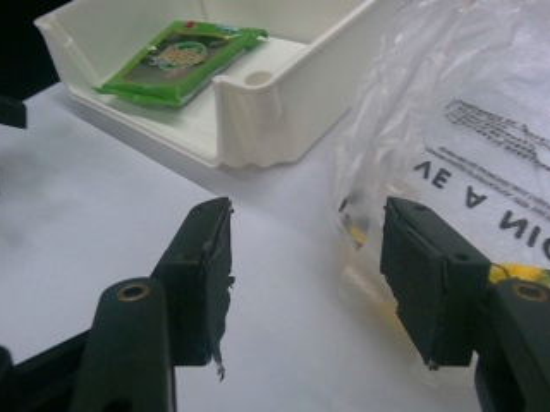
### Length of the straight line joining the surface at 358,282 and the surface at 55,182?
10.3 inches

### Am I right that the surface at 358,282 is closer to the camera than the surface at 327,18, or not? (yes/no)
yes

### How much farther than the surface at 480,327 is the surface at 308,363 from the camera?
4.7 inches

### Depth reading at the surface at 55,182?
12.4 inches

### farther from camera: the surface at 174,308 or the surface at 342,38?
the surface at 342,38

